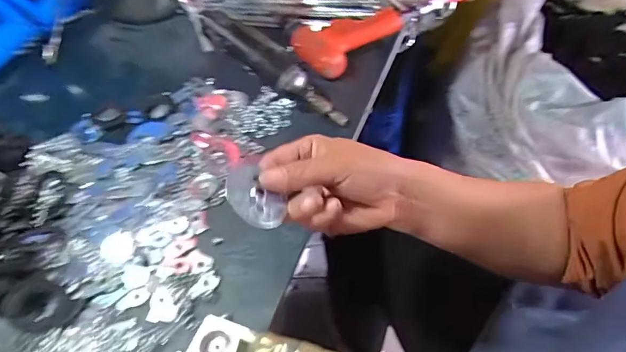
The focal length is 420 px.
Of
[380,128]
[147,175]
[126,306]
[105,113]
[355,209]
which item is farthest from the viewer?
[380,128]

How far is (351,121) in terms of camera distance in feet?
1.670

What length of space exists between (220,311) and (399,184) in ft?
0.662

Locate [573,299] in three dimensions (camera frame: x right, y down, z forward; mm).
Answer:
(270, 128, 430)

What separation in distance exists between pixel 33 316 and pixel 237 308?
17.5cm

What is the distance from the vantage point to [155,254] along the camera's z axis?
0.427 m

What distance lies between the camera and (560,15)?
2.755 feet

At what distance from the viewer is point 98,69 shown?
0.674 m

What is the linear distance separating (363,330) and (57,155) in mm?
581

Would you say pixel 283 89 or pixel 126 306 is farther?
pixel 283 89

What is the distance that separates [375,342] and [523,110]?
48.3 centimetres

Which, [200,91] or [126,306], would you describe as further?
[200,91]

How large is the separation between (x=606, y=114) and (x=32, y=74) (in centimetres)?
81.9

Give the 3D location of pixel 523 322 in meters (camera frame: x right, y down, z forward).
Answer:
(0.219, 0.152, 0.434)

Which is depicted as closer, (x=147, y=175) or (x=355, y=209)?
(x=355, y=209)

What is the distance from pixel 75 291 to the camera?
1.321 ft

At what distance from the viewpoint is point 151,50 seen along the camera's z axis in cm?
68.9

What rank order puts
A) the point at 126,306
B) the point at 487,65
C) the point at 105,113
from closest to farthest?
the point at 126,306 < the point at 105,113 < the point at 487,65

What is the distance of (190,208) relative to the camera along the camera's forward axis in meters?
0.456

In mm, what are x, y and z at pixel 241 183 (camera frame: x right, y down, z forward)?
(-47, 5, 285)

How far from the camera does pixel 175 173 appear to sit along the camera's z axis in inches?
19.22

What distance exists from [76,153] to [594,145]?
65.8cm

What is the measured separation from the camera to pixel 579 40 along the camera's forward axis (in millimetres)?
809
